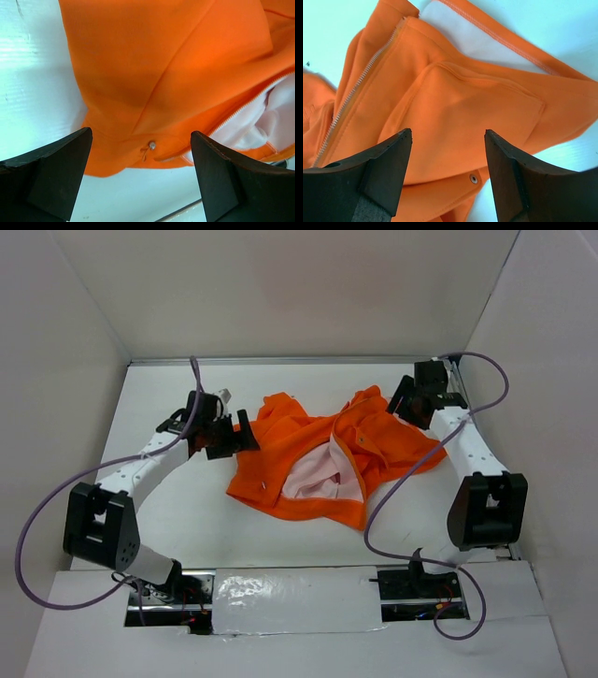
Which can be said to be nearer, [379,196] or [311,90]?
[379,196]

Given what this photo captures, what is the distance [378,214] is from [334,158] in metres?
0.145

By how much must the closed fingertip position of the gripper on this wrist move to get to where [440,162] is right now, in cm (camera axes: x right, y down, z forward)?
(-1.2, 4.4, 6.9)

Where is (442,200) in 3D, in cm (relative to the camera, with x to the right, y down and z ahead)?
(-1.5, 10.9, 21.6)

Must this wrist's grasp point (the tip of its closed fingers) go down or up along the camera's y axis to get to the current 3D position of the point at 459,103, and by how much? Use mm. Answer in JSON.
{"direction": "up", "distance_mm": 26}

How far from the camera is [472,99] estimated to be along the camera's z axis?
215 mm

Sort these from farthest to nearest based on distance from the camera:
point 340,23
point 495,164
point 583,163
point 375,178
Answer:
point 340,23 → point 583,163 → point 495,164 → point 375,178

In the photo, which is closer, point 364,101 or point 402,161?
point 402,161

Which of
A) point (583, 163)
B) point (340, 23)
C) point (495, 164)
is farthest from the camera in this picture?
point (340, 23)

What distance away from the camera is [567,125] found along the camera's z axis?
8.72 inches

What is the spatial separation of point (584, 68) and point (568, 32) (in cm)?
5.2

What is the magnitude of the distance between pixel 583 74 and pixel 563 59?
0.033 meters

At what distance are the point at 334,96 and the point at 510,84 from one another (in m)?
0.329

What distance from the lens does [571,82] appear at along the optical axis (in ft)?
0.710

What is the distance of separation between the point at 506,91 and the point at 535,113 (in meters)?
0.044

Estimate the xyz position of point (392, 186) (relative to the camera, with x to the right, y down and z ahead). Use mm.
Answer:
(-36, 44, 104)

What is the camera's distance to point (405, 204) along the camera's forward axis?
202 mm

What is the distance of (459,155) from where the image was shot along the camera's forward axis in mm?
221

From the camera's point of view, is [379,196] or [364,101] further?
[364,101]

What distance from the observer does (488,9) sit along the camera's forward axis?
0.259 m

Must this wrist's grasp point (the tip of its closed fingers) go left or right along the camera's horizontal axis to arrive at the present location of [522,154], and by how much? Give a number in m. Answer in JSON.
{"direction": "right", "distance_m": 0.040}

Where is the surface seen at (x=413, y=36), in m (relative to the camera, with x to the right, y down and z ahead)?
(-0.051, -0.089, 0.219)

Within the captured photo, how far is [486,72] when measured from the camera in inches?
9.08

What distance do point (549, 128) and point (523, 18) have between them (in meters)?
0.154

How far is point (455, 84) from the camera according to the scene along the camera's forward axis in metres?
0.211

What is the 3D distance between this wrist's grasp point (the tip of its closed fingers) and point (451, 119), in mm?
62

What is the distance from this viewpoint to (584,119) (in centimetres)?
21.7
